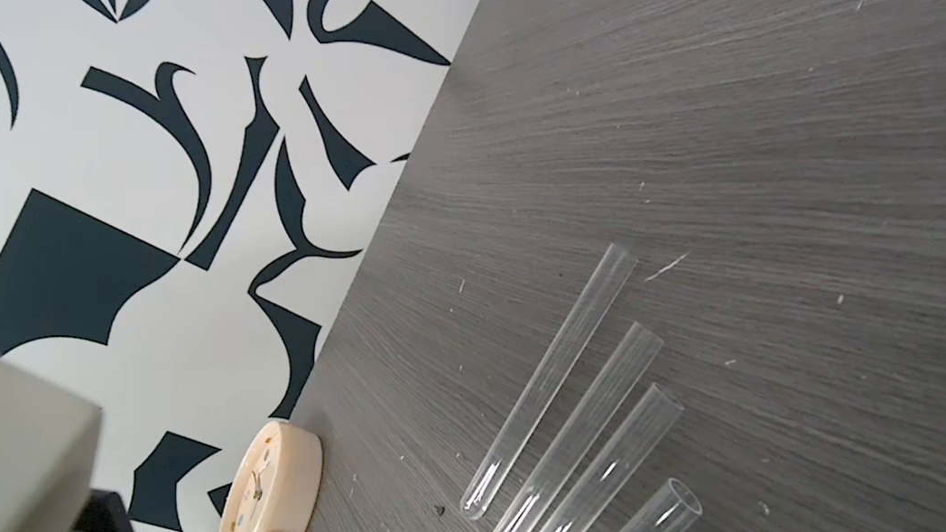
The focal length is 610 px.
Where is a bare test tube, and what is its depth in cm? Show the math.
Pixel: (617, 264)
Edge pixels: (465, 517), (626, 249)
Size in pixels = sqrt((626 - 465)^2 + (517 - 249)^2) = 313 px
Actual size ≈ 16.0 cm
Depth = focal length * actual size / size in pixels = 610 * 16.0 / 313 = 31.2 cm
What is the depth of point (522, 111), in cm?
47.5
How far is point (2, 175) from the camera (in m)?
0.55
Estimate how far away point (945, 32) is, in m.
0.21
